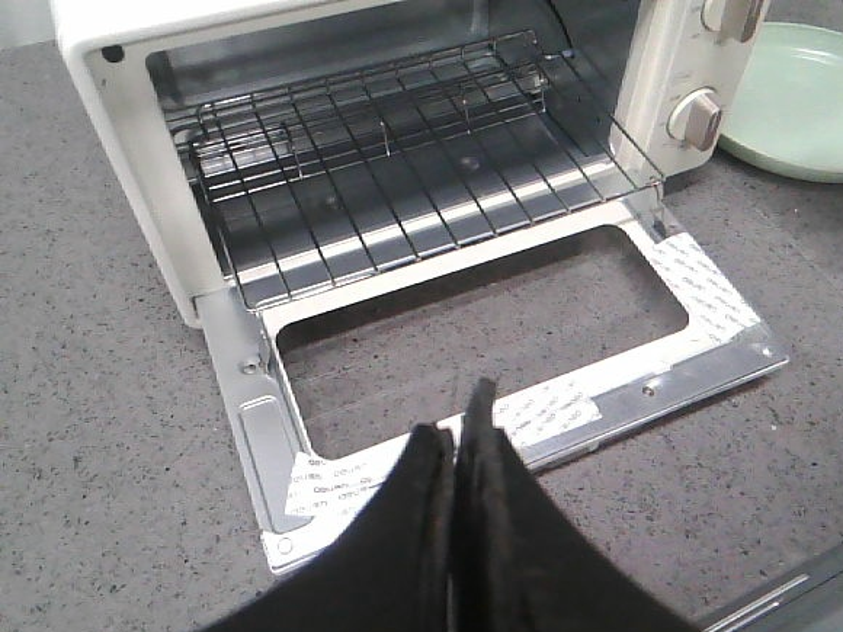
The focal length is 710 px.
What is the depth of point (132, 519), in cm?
35.8
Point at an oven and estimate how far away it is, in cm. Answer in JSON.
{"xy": [364, 180], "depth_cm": 47.4}
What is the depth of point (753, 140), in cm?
55.2
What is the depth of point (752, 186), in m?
0.526
